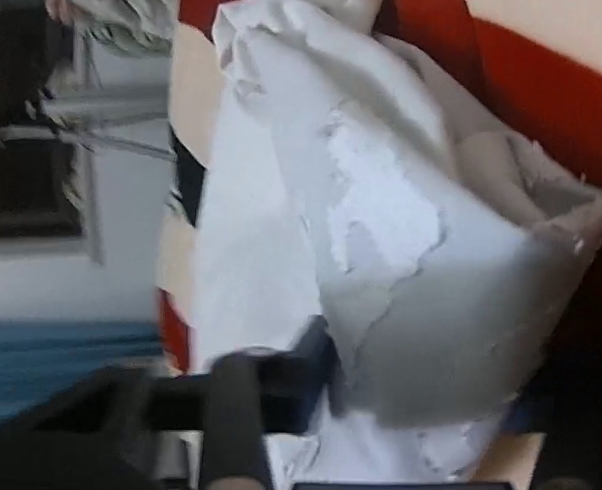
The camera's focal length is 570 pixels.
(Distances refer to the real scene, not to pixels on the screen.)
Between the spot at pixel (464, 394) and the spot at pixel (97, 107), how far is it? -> 4.6ft
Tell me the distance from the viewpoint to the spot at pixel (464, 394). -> 0.3ft
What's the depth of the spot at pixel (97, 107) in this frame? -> 4.4ft
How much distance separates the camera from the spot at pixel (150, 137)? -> 5.1ft
